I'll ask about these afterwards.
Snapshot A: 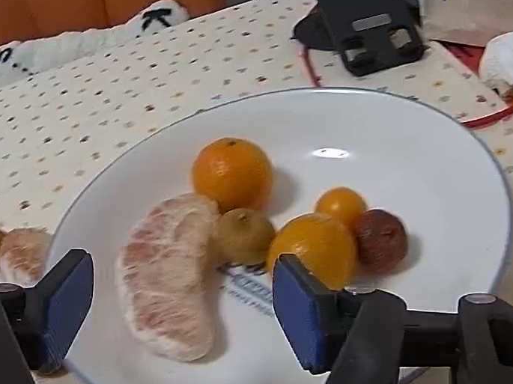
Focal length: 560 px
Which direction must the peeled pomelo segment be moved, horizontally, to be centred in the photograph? right
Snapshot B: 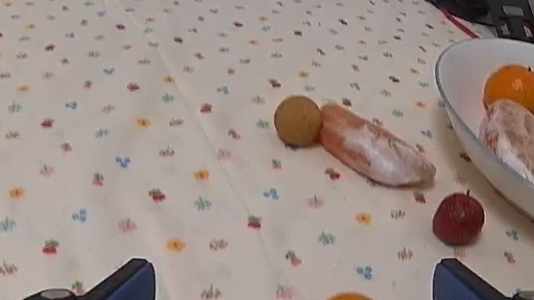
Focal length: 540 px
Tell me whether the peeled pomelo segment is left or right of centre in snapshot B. right
